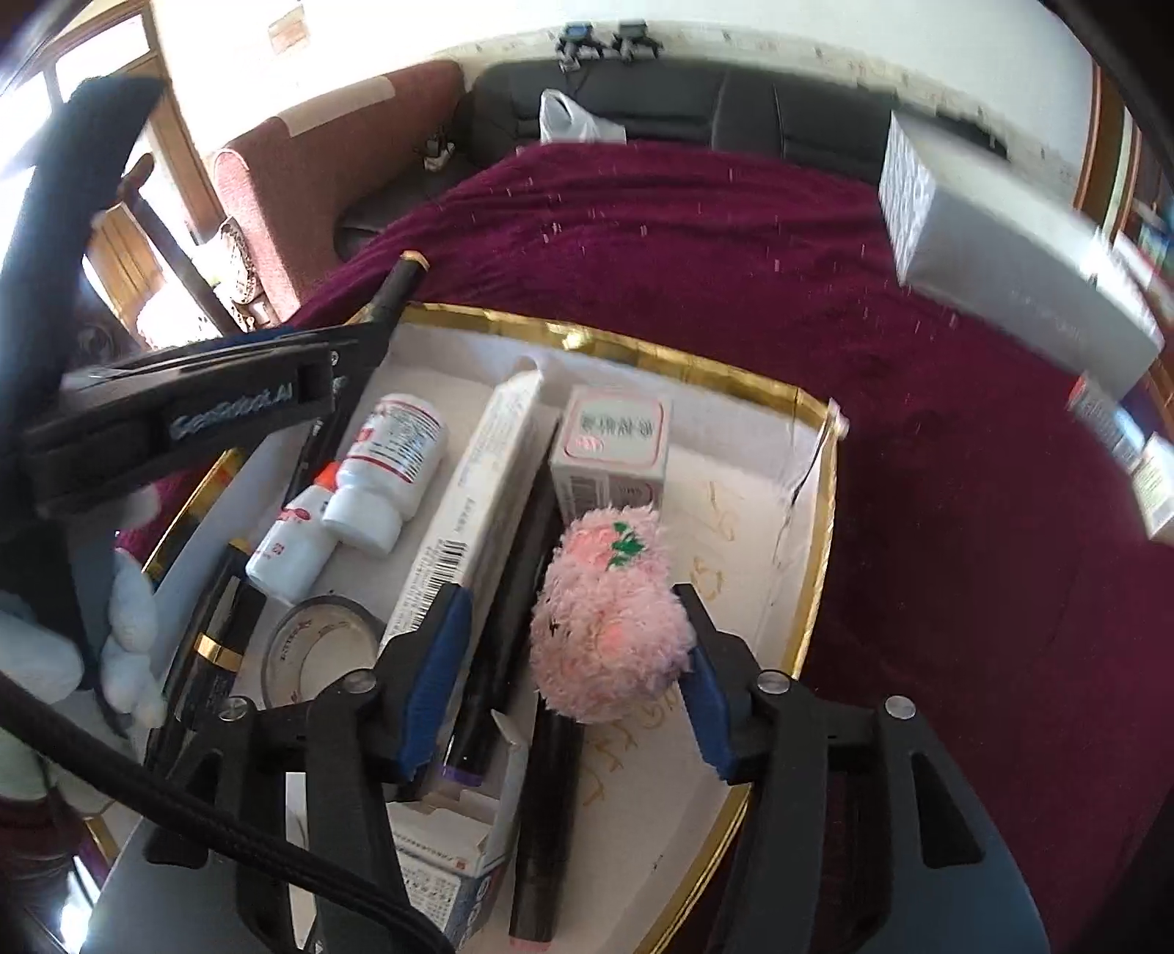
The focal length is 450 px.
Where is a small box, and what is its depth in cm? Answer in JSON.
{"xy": [609, 459], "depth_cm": 12.3}
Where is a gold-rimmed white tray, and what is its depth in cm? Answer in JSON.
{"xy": [658, 820], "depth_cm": 10.5}
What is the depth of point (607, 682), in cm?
8.8
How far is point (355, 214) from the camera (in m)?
0.99
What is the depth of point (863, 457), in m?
0.17
